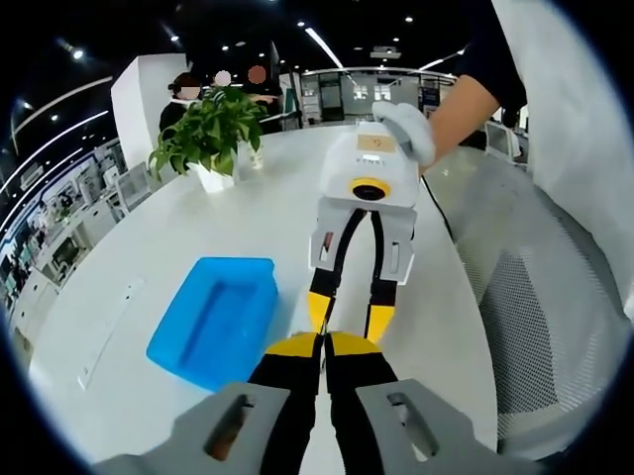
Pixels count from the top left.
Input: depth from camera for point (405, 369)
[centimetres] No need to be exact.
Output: about 17 cm
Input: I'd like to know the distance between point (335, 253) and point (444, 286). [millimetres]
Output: about 175 mm
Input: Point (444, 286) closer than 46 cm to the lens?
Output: yes
